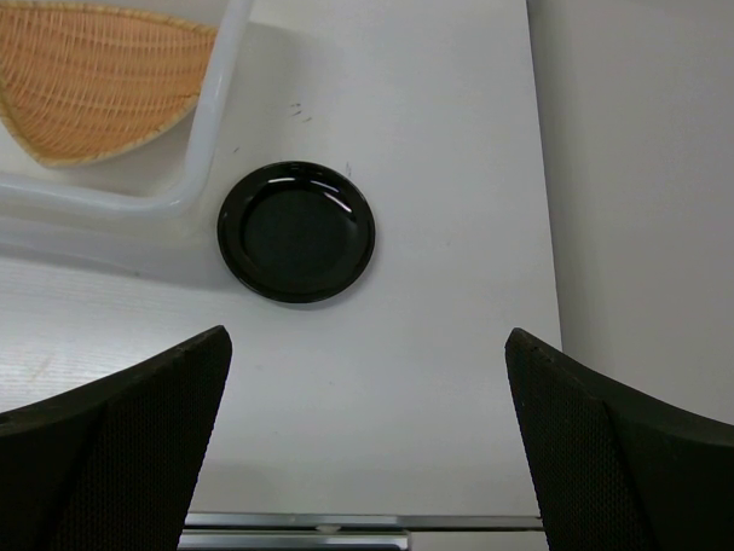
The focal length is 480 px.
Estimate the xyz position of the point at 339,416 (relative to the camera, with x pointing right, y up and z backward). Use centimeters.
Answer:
(-2.4, -12.5, -42.3)

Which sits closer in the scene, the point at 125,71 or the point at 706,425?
the point at 706,425

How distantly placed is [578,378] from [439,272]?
15.26 inches

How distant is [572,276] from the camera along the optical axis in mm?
497

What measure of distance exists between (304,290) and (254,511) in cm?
19.0

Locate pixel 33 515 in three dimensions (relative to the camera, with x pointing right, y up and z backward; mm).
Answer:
(-47, -34, -69)

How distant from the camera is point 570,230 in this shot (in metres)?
0.512

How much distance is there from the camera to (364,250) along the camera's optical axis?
0.459 m

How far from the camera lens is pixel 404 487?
0.412 metres

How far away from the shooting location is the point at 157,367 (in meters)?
0.108

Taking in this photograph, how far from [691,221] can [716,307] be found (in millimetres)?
99

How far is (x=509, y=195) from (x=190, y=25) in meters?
0.381

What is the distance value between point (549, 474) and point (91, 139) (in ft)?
1.561

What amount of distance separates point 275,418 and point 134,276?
0.181 meters

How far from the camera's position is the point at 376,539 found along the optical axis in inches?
15.41

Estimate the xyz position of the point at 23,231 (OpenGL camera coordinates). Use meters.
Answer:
(-0.308, 0.039, -0.433)

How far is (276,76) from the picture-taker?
1.741 feet

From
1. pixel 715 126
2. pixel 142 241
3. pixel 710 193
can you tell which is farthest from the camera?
pixel 715 126

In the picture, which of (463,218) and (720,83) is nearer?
(463,218)

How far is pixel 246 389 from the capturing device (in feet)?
1.376

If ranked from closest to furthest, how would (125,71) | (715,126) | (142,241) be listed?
(142,241) < (125,71) < (715,126)

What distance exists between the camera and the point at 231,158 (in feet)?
1.607

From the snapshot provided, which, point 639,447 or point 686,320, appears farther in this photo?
point 686,320
